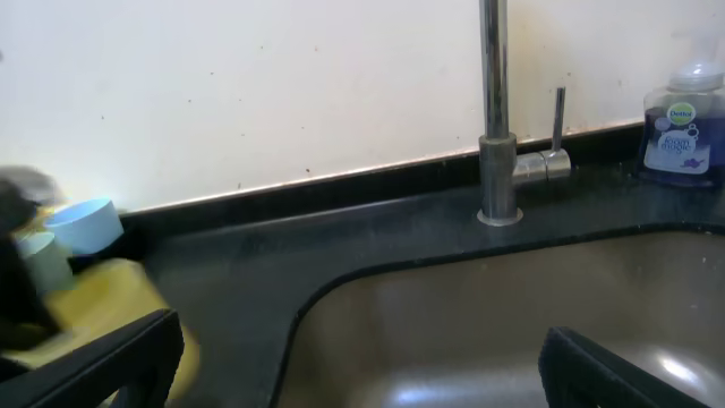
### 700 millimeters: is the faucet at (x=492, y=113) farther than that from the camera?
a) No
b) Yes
a

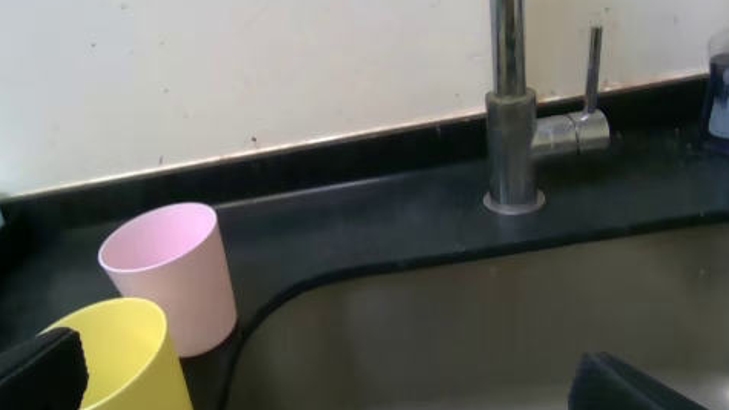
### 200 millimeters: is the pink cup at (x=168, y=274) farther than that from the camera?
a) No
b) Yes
b

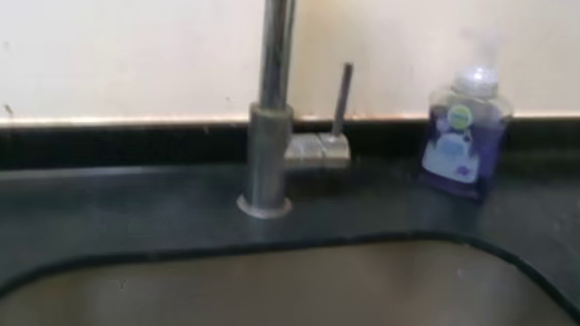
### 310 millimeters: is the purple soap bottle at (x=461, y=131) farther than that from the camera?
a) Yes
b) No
a

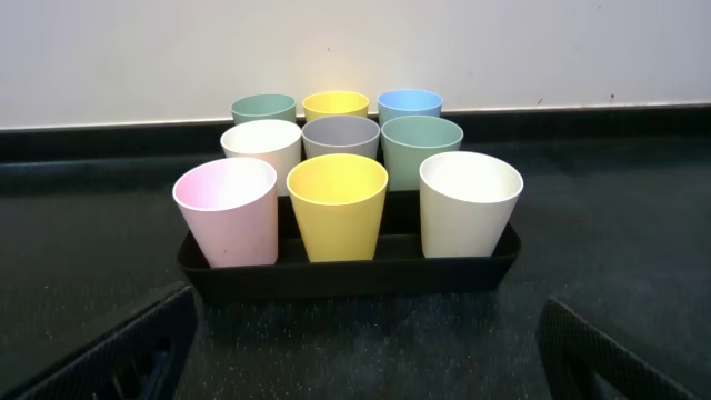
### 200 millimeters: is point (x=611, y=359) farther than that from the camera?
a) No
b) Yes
a

